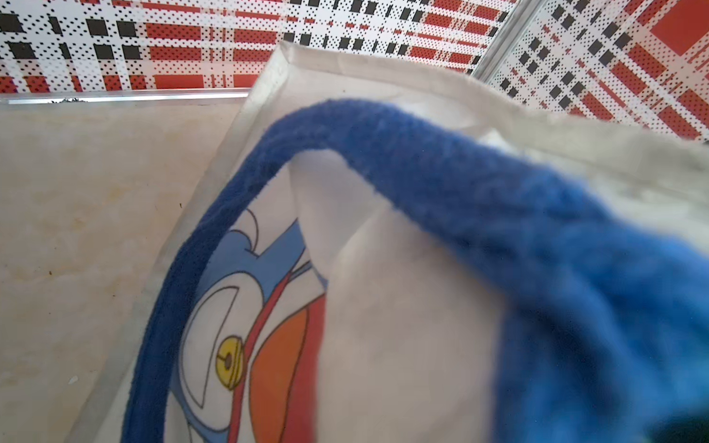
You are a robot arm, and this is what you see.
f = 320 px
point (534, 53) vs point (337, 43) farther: point (534, 53)
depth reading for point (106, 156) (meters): 0.417
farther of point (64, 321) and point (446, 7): point (446, 7)
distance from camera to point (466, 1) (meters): 0.633
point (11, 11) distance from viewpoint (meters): 0.378
